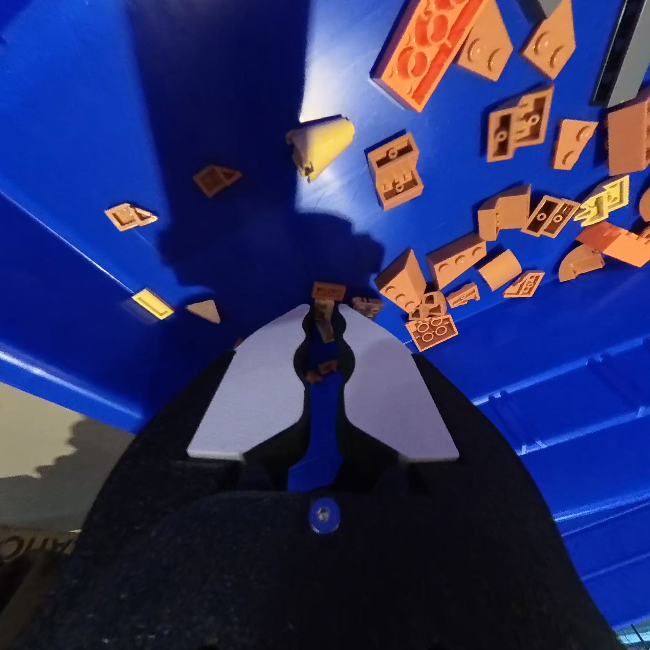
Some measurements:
What's the distance from my viewpoint to the spot at (222, 134)? 3.6 inches
How much distance separates the camera from the spot at (578, 334)? 5.4 inches
Please tell me the depth of the spot at (441, 252) as seen from the camera. 5.1 inches
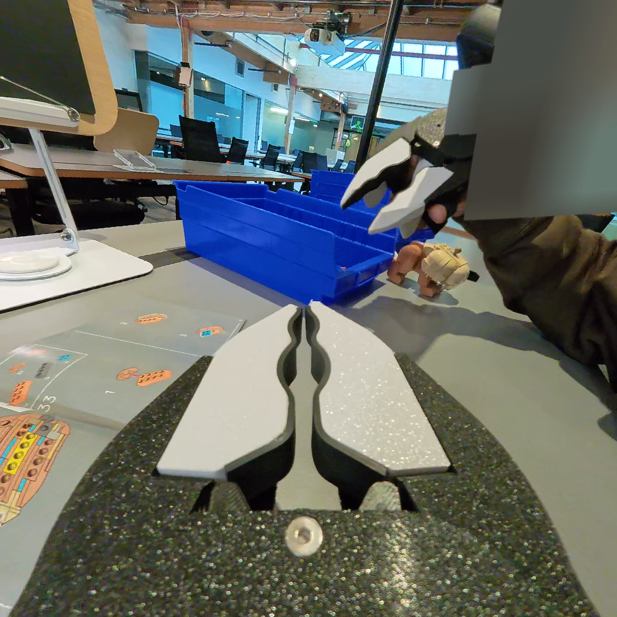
What's the distance from my viewpoint to the spot at (512, 257)? 14.8 inches
How much distance separates the camera from the spot at (108, 139)? 64.7 inches
Please tell me the depth of the spot at (210, 287) as seen from the camera. 15.8 inches
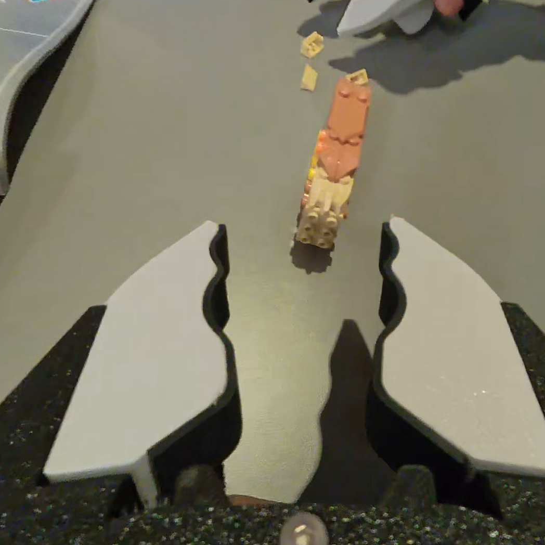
What's the distance from my viewpoint to the spot at (219, 118)? 9.0 inches
How much distance separates the camera from the spot at (181, 461)? 2.8 inches
Please tell me the depth of the spot at (306, 195) as seen from the camera. 7.1 inches
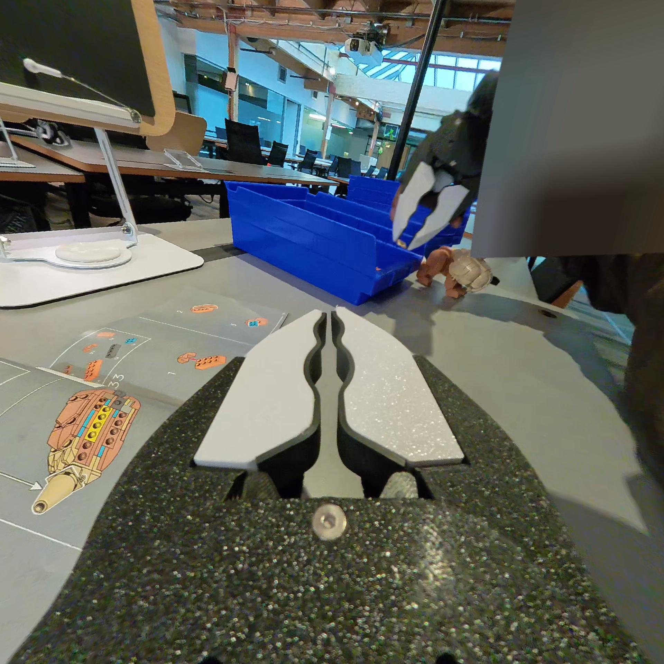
What's the distance from my viewpoint to the spot at (230, 136)? 105.5 inches
How much distance separates the camera from the spot at (0, 480)? 4.8 inches
Please tell me the depth of the spot at (388, 316) as seen from the camera. 15.4 inches
